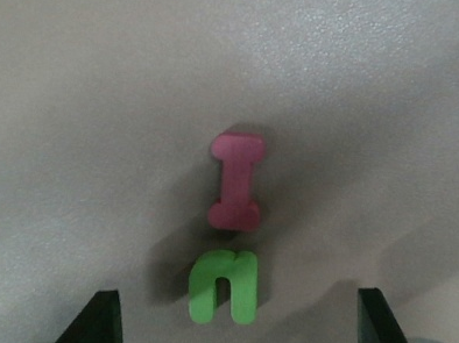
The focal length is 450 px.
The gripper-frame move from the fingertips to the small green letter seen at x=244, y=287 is 0 centimetres right, 1 centimetre up and 1 centimetre back.
